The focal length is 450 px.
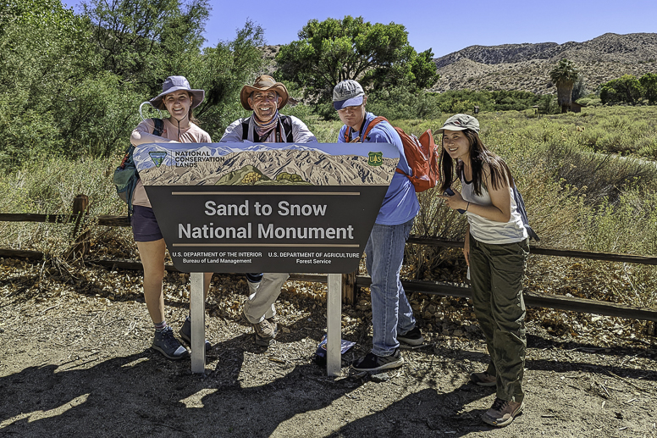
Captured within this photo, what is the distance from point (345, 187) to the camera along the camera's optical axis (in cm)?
291

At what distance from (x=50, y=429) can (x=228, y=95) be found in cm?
1073

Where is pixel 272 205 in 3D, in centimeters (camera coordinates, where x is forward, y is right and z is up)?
(297, -37, 9)

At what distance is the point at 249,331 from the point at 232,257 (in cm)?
124

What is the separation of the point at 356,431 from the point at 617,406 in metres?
1.80

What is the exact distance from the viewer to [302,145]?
281 cm

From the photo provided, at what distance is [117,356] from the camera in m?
3.59

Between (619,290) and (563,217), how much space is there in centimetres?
92

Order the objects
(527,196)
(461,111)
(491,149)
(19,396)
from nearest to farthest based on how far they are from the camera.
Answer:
1. (19,396)
2. (527,196)
3. (491,149)
4. (461,111)

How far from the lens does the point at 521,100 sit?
2283 inches

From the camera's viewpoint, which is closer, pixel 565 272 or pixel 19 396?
pixel 19 396

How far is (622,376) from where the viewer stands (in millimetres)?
3428

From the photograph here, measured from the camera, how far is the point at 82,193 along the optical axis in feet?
17.9

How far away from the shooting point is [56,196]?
20.9 ft

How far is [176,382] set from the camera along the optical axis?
325 cm

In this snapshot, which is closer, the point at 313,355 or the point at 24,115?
the point at 313,355

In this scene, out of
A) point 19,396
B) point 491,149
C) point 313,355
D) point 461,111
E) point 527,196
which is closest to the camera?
point 19,396

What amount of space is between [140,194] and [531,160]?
609cm

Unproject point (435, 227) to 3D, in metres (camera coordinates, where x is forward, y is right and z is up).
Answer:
(4.90, 1.16, -0.09)

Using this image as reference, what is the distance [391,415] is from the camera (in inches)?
116

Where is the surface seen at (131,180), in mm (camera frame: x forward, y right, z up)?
(3215, -1395, 270)

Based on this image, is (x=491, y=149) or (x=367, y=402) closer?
(x=367, y=402)

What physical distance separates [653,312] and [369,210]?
2.61m
